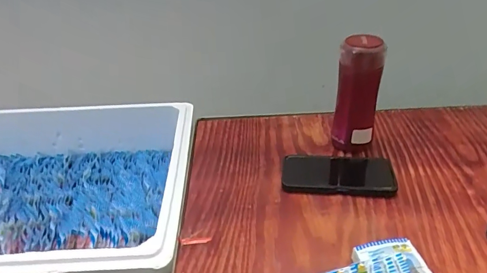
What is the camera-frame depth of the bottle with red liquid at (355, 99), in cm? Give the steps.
Edges: (362, 33), (350, 151)
True size parallel to the image plane ≈ 19.3 cm
Apparent size = sqrt((362 - 350)^2 + (151 - 33)^2) = 119 px
Focal length ≈ 380 px
Distance from the camera = focal length * true size / apparent size = 380 * 19.3 / 119 = 61.6 cm
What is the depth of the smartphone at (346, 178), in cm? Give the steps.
Edges: (281, 175), (396, 178)
True size parallel to the image plane ≈ 17.7 cm
Apparent size = sqrt((396 - 281)^2 + (178 - 175)^2) = 115 px
Distance from the camera = focal length * true size / apparent size = 380 * 17.7 / 115 = 58.5 cm
